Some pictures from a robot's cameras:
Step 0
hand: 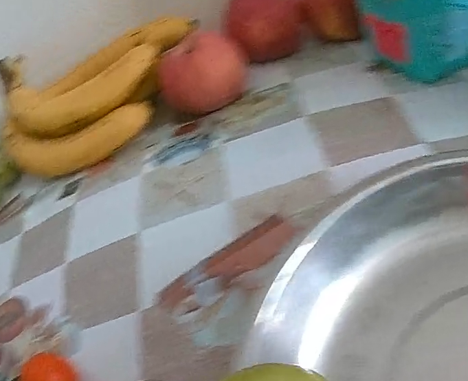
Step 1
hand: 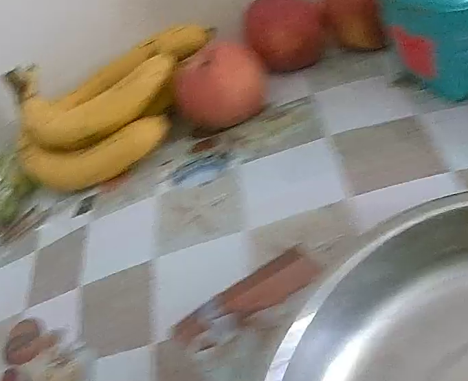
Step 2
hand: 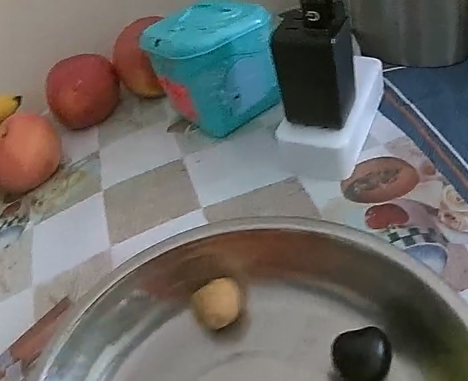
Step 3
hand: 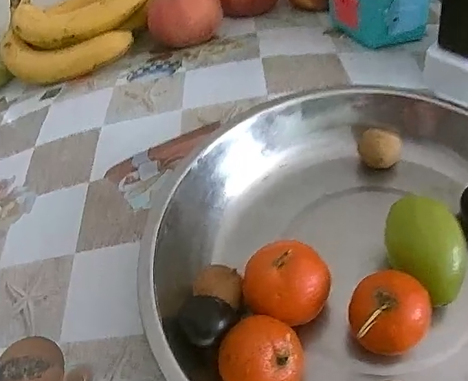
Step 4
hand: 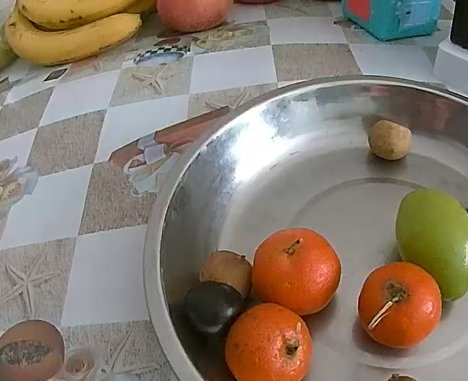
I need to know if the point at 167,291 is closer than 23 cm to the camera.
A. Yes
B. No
A. Yes
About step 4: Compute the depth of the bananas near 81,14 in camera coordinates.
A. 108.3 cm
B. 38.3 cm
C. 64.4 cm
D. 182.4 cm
B. 38.3 cm
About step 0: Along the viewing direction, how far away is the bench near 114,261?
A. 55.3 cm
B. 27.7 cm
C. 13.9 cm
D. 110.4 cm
B. 27.7 cm
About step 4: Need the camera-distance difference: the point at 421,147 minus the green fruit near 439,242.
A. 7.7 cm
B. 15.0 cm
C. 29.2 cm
A. 7.7 cm
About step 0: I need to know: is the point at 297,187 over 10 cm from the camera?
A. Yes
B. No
A. Yes
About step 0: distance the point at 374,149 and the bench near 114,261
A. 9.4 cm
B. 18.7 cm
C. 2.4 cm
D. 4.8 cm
B. 18.7 cm
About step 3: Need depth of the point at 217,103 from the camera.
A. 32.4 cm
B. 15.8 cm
A. 32.4 cm
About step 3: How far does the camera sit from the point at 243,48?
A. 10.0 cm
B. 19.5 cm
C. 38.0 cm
C. 38.0 cm
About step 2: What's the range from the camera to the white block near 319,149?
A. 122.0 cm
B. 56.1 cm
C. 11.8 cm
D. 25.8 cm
D. 25.8 cm
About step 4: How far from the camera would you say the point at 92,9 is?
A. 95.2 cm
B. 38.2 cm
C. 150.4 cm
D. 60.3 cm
B. 38.2 cm
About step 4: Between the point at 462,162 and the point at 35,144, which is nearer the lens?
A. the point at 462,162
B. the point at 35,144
A. the point at 462,162
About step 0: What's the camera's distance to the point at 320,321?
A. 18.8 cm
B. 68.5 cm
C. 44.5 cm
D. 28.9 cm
A. 18.8 cm
